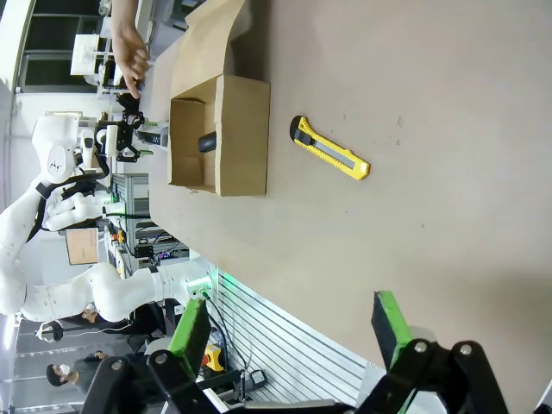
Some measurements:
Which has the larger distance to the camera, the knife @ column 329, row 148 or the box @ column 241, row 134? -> Looks like the box.
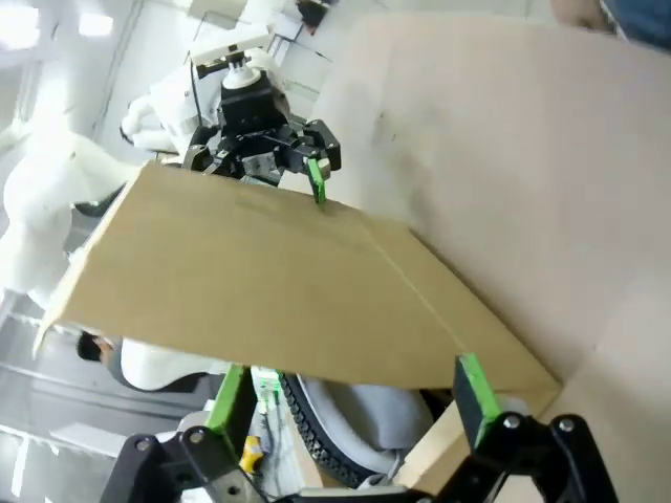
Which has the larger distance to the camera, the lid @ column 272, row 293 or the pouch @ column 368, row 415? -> Looks like the pouch.
